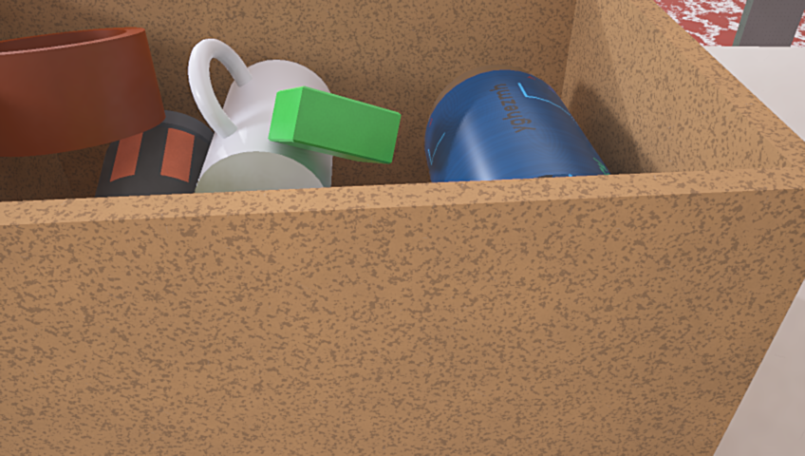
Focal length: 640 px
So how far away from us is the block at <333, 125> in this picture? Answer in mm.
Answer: Around 291 millimetres.
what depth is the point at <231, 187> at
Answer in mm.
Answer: 319 millimetres or so.
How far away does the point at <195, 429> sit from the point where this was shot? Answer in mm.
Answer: 249 millimetres, roughly.
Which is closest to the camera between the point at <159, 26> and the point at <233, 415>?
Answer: The point at <233, 415> is the nearer one.
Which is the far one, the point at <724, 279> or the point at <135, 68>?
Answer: The point at <135, 68> is further.
